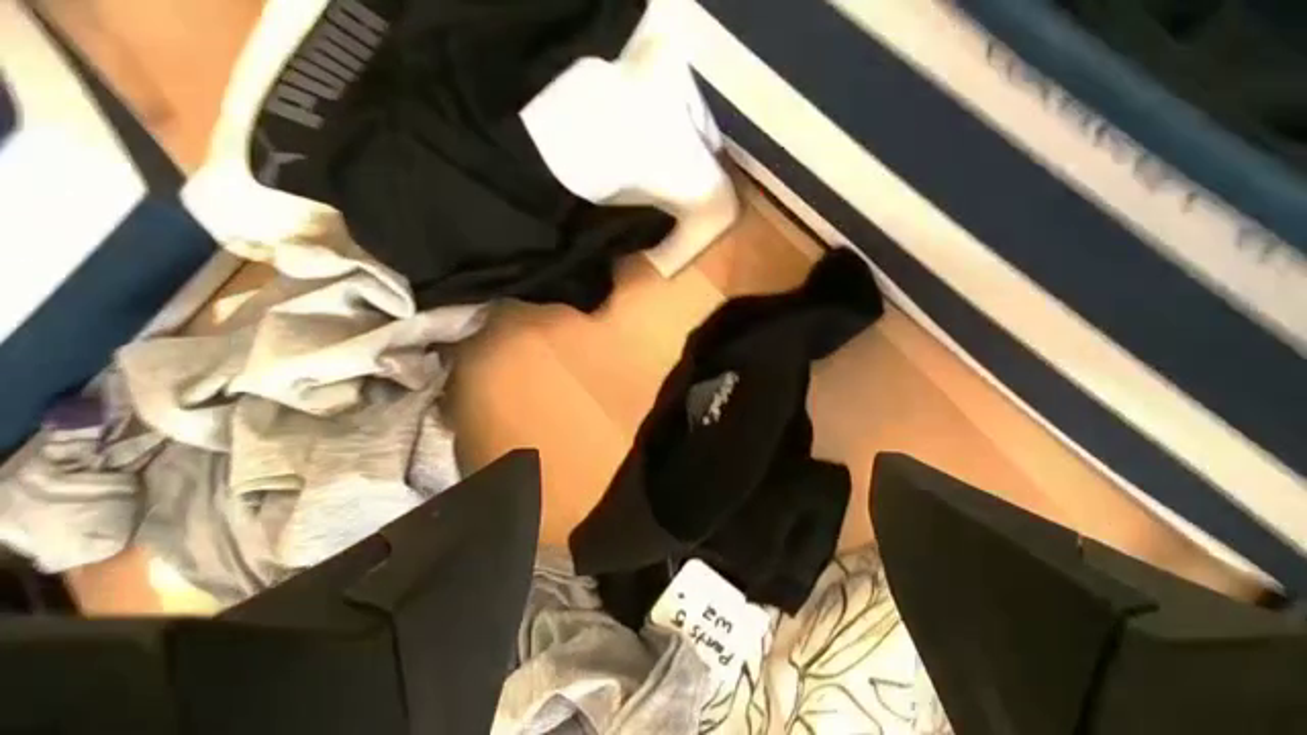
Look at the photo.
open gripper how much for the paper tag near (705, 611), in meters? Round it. 0.03
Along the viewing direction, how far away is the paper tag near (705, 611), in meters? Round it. 0.31
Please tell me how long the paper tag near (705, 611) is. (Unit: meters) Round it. 0.05
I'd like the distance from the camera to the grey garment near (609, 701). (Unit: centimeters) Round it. 29
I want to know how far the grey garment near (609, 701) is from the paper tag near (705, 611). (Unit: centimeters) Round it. 6
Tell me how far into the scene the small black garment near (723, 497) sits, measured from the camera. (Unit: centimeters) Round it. 28
